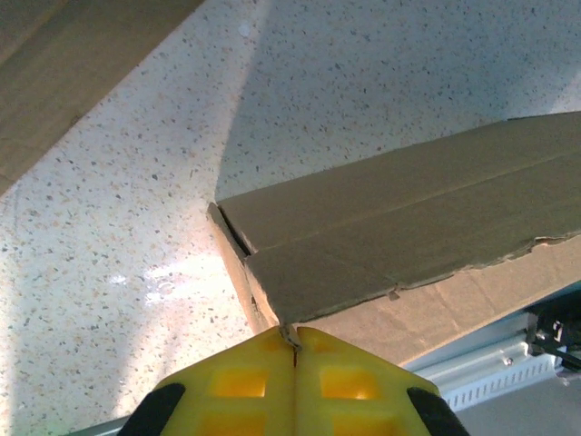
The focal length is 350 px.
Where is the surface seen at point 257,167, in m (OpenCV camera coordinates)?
(-0.025, -0.037, 0.266)

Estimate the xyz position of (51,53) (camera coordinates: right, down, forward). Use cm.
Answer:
(-14.1, -9.7, 20.5)

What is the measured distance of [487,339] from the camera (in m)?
0.403

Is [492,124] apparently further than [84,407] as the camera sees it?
Yes

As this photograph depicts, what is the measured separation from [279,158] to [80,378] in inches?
8.95

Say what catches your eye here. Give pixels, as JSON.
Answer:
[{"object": "paper box", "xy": [408, 228]}]

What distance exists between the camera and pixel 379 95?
0.917 ft

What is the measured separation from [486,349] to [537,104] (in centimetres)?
27.0

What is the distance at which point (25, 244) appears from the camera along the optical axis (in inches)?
9.12

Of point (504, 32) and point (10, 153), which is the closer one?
point (10, 153)

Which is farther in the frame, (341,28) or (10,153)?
(341,28)

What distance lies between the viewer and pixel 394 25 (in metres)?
0.268

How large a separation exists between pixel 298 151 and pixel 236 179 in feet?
0.171

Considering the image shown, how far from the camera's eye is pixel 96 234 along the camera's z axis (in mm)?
244

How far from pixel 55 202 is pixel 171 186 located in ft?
0.241

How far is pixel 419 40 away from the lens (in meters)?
0.277

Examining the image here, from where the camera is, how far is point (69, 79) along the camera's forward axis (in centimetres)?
21.2

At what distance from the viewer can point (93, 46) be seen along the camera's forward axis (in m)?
0.211
